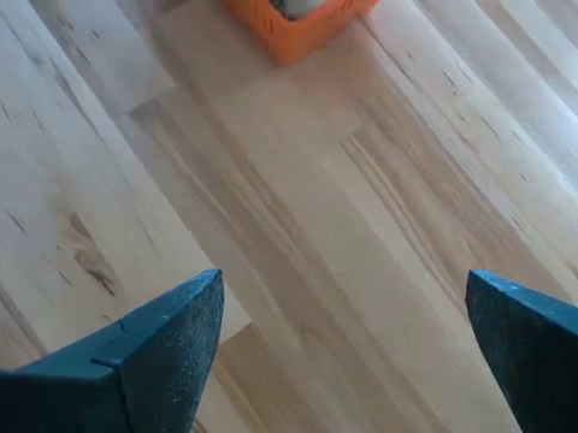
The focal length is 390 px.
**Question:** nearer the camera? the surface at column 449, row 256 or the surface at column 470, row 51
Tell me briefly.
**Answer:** The surface at column 449, row 256 is nearer the lens.

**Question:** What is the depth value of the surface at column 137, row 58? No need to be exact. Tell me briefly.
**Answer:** The depth is 10 inches.

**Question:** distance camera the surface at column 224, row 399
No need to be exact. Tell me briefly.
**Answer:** About 8 inches from the camera.

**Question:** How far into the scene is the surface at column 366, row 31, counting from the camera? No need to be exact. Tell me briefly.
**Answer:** About 11 inches from the camera.

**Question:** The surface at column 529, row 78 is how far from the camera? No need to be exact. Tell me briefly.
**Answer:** I'd estimate 11 inches.

